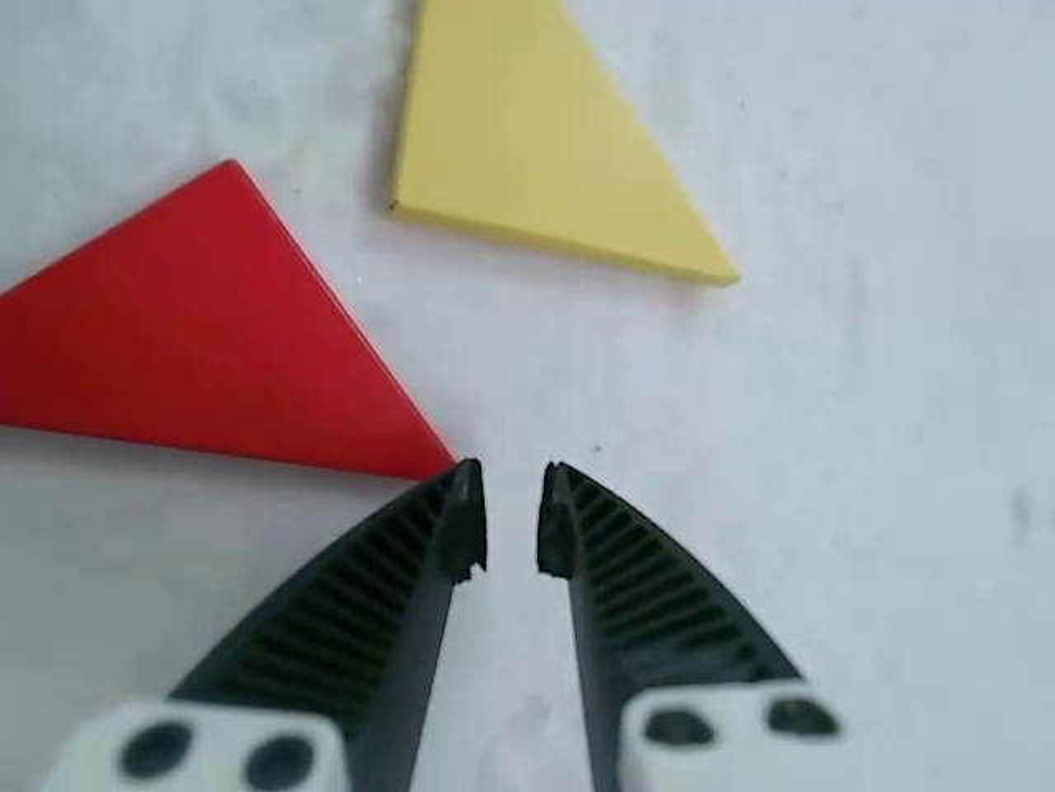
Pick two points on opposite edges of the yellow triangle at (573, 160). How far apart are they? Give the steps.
Actual size ≈ 3.7 cm
Opposite edges: (554, 252), (596, 56)
Apparent size = √((596 - 554)² + (252 - 56)²) = 200 px
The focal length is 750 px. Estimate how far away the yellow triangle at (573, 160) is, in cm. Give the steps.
Distance = focal length · actual size / apparent size = 750 · 3.7 / 200 = 13.9 cm
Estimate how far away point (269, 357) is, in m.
0.127
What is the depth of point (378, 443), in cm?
13.2
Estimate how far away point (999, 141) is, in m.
0.179
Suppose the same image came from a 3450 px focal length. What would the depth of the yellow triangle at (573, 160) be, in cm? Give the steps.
Distance = focal length · actual size / apparent size = 3450 · 3.7 / 200 = 63.8 cm
